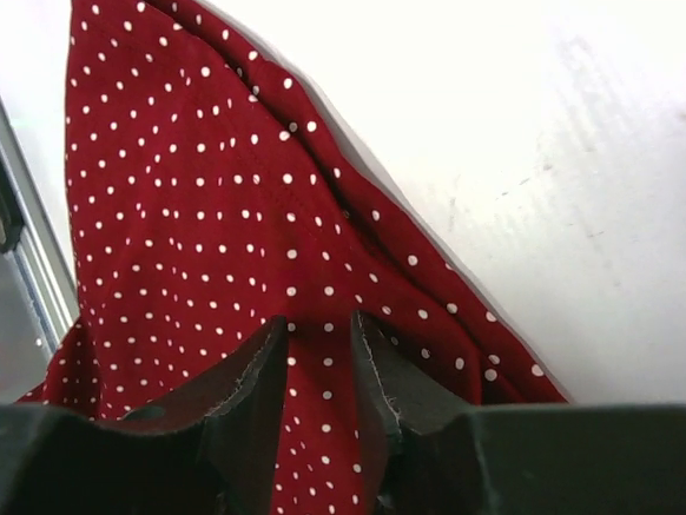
[request] What depth would a depth sensor at the camera report for the spot at x=154, y=153?
[reply] about 17.8 cm
[request] For this image, determine the depth of the spot at x=144, y=145.
[reply] about 18.1 cm
[request] In this picture, how far from the camera is the spot at x=232, y=347?
[reply] about 17.7 cm
[request] If you measured straight from the spot at x=532, y=367 to the spot at x=668, y=78 with a ruler, what would you get?
[reply] about 6.5 cm
[request] Based on this photo, what's the distance between the spot at x=232, y=347 and the spot at x=144, y=145?
[reply] about 8.6 cm
[request] depth of the spot at x=2, y=99 relative to the spot at x=664, y=343, how much more
[reply] about 20.0 cm
[request] From this vantage point, how far off is the spot at x=668, y=78?
[reply] about 8.3 cm
